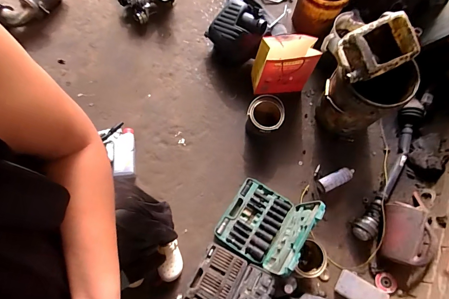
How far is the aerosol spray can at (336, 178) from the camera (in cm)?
143.0
